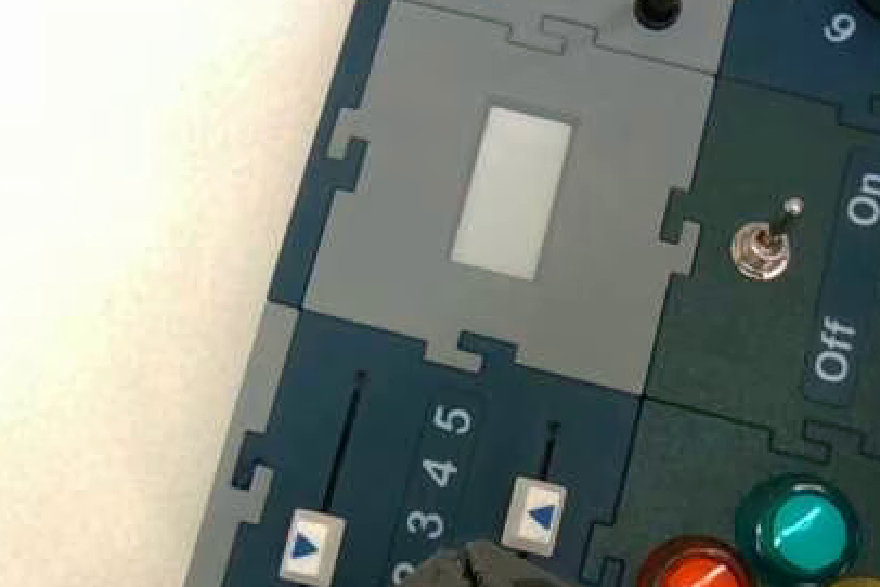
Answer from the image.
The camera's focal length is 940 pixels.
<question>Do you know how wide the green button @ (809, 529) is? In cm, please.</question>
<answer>2.2 cm</answer>
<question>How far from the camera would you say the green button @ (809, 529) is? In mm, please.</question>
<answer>248 mm</answer>
